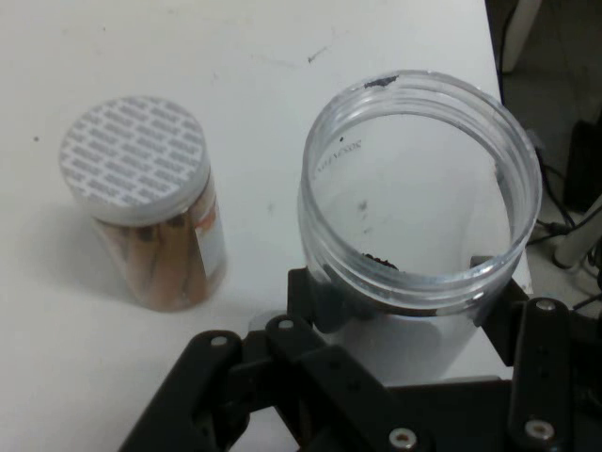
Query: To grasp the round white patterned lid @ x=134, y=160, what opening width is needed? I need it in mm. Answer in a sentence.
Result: To grasp the round white patterned lid @ x=134, y=160, the gripper must open about 61 millimetres.
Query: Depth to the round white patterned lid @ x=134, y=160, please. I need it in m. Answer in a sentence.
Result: The round white patterned lid @ x=134, y=160 lies at roughly 0.249 metres from the camera.
